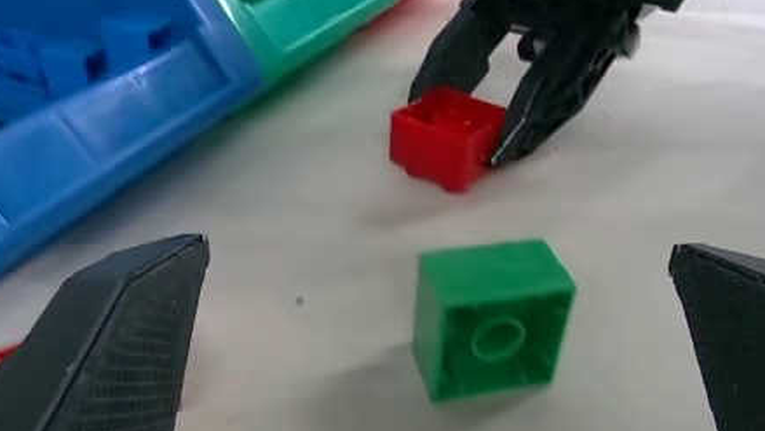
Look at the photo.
Input: Measured from the camera, is the green block at pixel (x=492, y=302) farther or closer than the red block at pixel (x=446, y=133)?
Output: closer
Input: With respect to the picture, does the red block at pixel (x=446, y=133) head down or up to reach the green block at pixel (x=492, y=302)?
Output: down
Input: Does the red block at pixel (x=446, y=133) come in wider than 60 mm? True or false?
Output: false
Input: Is the green block at pixel (x=492, y=302) too wide relative to a 50 mm gripper opening? True or false?
Output: false
